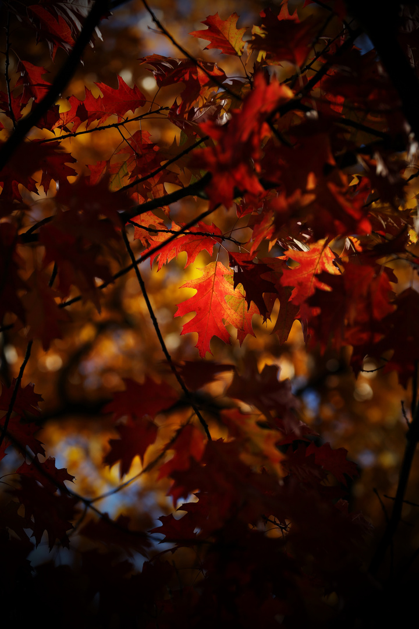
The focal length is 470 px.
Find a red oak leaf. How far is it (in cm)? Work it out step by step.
Position in the image: (240, 142)
Endpoints: (212, 202), (273, 80)
Apparent size = √((273 - 212)² + (202 - 80)²) = 136 px
Real size ≈ 17.0 cm
Depth = focal length × real size / apparent size = 470 × 17.0 / 136 = 58.8 cm
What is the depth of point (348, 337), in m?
0.636
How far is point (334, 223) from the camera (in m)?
0.588
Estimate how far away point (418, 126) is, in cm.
56.8
